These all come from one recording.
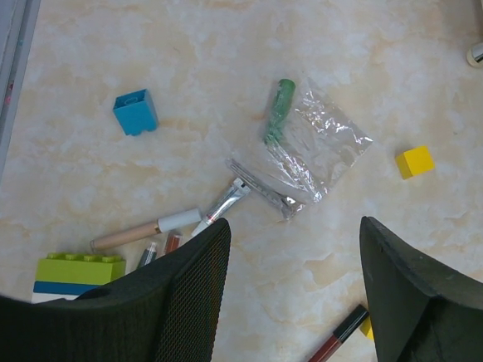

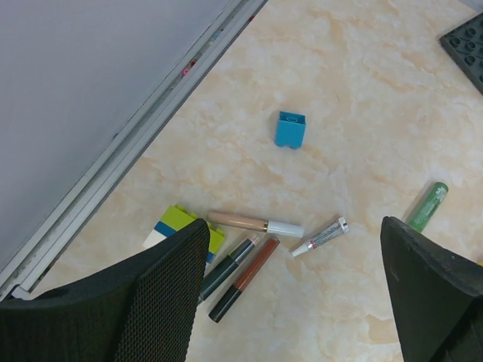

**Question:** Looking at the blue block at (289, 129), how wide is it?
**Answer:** 3.1 centimetres

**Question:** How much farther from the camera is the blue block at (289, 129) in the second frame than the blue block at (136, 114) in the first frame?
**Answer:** 6.3 centimetres

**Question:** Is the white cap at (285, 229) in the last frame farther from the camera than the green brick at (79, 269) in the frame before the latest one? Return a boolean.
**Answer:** true

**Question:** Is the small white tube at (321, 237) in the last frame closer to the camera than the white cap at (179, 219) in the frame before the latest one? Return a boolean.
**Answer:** false

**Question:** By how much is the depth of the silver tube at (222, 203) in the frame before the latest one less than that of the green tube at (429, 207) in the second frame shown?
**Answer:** 6.6 centimetres

